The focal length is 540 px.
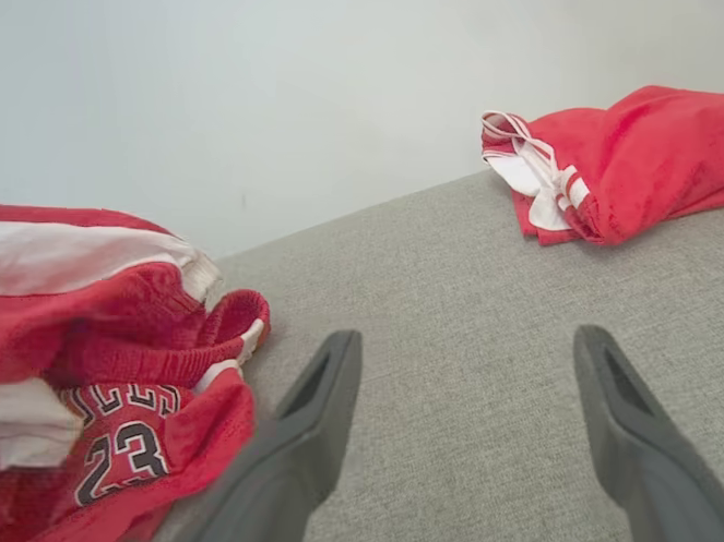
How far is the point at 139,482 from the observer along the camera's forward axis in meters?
0.221

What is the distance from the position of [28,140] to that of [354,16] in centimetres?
34.2

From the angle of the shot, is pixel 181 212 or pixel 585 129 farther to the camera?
pixel 181 212

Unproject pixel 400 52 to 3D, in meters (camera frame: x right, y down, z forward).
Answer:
(0.041, -0.217, 0.560)

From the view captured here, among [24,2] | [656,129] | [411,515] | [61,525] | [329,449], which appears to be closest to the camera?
[329,449]

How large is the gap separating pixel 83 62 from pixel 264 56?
166 mm

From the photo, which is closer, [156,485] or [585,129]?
[156,485]

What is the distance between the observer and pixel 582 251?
0.266 m

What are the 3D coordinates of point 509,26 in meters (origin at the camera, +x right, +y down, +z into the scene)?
(0.148, -0.246, 0.541)

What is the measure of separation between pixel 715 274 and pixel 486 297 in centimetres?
10.9

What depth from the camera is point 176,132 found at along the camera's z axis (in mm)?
605

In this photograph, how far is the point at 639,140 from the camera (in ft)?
0.912

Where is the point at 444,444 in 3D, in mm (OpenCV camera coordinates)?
(31, 65, 196)

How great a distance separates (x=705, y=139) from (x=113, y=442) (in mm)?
309

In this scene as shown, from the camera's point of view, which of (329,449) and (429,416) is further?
(429,416)

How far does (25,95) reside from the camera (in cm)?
59.7

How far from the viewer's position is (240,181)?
62.1 centimetres

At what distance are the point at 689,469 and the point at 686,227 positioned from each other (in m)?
0.228

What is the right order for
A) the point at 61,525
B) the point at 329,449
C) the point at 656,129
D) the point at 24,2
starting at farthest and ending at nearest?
the point at 24,2 → the point at 656,129 → the point at 61,525 → the point at 329,449

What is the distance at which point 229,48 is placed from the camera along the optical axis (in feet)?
1.868

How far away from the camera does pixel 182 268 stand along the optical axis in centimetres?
25.1

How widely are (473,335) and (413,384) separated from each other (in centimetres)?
3.8

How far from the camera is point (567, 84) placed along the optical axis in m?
0.557
